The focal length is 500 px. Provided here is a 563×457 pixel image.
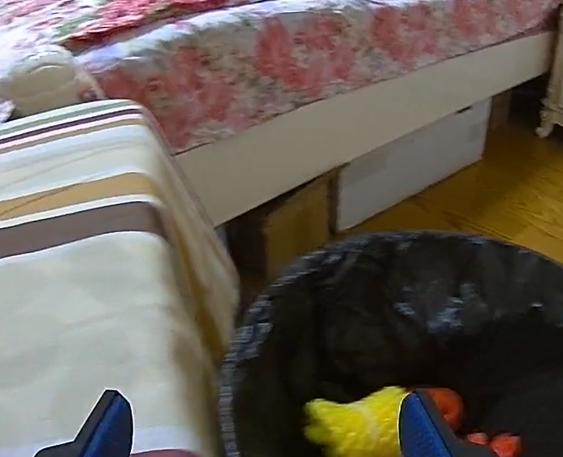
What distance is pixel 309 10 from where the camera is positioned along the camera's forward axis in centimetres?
79.7

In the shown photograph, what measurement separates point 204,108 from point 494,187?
0.998 metres

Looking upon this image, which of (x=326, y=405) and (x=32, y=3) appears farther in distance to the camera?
(x=32, y=3)

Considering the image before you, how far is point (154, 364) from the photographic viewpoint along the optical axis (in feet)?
0.589

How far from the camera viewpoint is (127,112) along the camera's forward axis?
0.369 meters

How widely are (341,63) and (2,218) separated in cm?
75.8

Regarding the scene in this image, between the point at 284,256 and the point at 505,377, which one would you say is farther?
the point at 284,256

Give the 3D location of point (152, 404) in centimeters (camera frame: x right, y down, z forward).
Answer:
(-4.6, 6.2, 16.5)

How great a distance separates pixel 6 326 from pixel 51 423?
0.194ft

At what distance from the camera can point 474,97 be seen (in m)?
1.287

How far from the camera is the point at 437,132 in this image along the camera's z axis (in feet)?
4.240

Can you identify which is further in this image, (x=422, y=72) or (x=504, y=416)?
(x=422, y=72)

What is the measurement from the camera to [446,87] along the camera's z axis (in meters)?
1.171

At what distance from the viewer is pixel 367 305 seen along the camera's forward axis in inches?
13.00

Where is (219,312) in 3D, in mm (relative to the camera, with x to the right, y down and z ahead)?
(-50, 67, 401)

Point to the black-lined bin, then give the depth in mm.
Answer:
[510,270], 328 mm

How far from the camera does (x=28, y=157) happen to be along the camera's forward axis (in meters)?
0.318

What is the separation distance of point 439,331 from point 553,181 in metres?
1.353

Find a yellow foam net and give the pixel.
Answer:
(352, 428)
